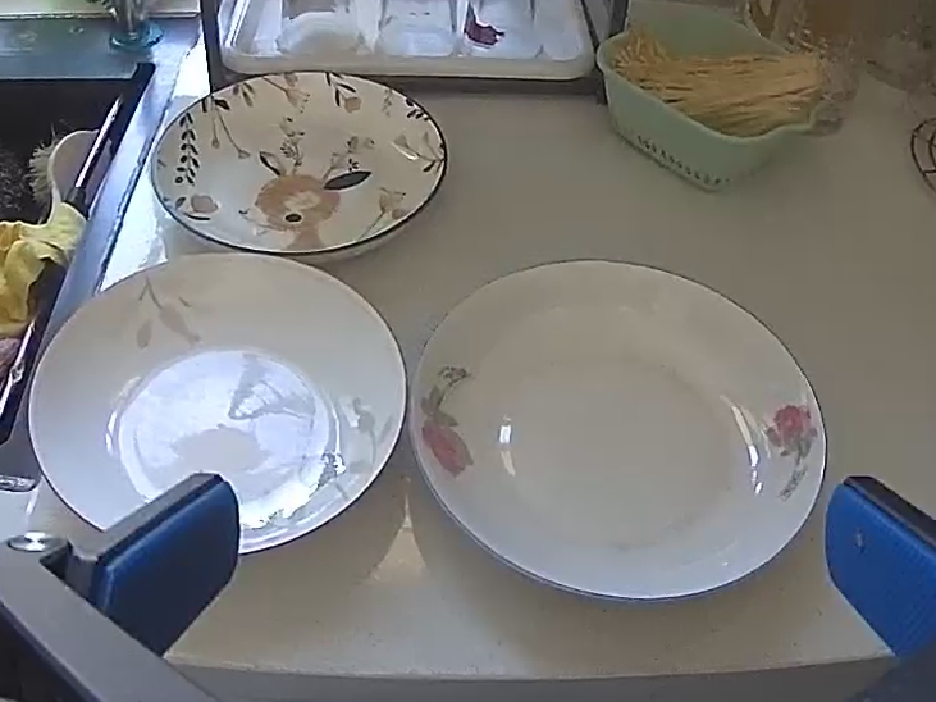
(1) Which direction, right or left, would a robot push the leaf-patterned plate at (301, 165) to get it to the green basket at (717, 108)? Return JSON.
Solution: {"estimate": "right"}
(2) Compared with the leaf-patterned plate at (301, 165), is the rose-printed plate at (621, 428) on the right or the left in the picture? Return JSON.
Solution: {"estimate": "right"}
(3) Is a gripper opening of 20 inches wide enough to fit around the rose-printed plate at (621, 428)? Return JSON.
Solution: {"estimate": true}
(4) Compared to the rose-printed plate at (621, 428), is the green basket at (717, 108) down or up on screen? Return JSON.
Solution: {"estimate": "up"}
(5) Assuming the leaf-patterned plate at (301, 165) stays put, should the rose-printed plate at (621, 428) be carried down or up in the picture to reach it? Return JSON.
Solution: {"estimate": "up"}
